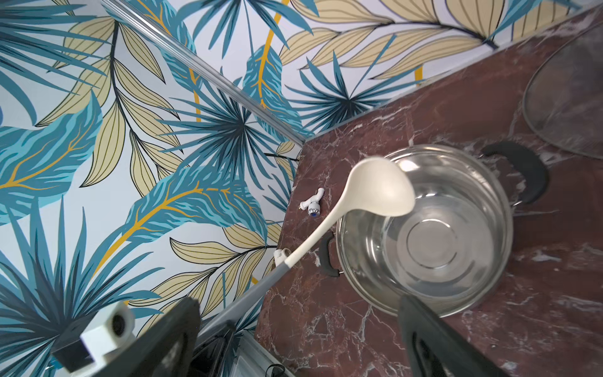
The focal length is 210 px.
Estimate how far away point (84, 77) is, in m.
0.550
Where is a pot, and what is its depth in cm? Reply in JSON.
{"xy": [434, 254], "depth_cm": 39.0}
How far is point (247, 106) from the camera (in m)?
0.841
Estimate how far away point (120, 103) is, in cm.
59.2
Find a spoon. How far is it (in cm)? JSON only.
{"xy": [377, 191], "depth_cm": 24.1}
